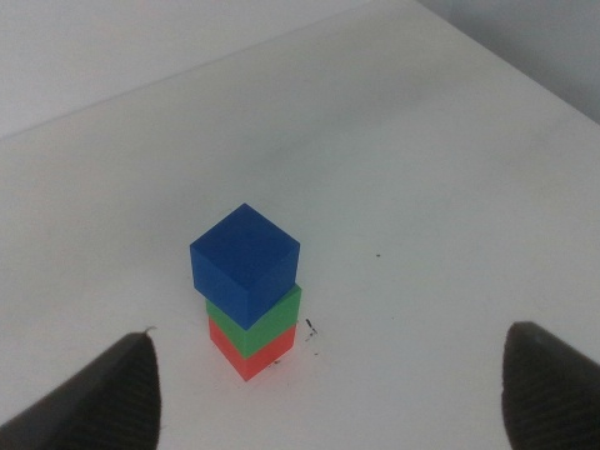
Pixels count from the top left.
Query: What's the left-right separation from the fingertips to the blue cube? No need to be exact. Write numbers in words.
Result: left five centimetres
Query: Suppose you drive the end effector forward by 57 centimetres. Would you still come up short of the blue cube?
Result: no
